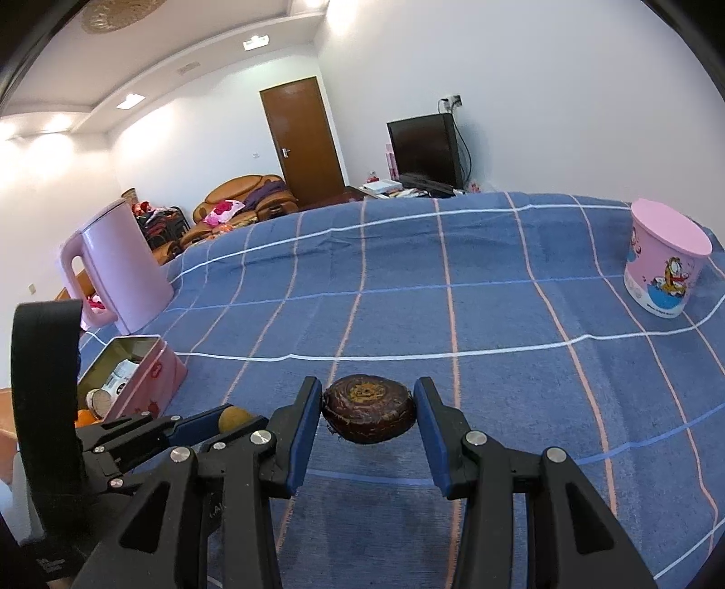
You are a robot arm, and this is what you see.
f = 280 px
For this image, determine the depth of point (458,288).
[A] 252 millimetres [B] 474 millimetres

[A]

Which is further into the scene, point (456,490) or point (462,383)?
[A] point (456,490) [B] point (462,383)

[B]

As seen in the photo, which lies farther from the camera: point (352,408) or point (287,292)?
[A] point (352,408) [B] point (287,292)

[B]

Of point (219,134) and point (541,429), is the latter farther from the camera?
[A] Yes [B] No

[B]

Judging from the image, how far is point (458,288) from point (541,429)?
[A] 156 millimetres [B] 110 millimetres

[A]

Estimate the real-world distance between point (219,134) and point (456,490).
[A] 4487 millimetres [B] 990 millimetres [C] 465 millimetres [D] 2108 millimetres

[A]

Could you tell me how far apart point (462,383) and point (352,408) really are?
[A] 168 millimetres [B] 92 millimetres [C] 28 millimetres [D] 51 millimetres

[B]

